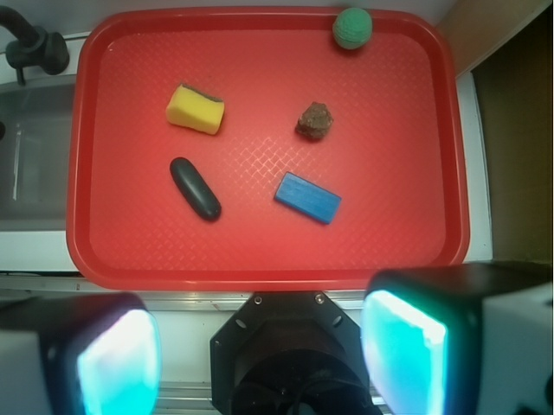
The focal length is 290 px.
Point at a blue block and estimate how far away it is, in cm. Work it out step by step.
Pixel: (307, 198)
Edge pixels: (280, 184), (336, 212)
Size in the image = √((336 − 280)² + (212 − 184)²) = 63 px
Actual size ≈ 6.0 cm
Distance from the camera = focal length × actual size / size in the image = 290 × 6.0 / 63 = 27.6 cm
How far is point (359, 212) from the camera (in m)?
0.281
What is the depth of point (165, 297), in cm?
27.5
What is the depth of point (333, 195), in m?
0.272
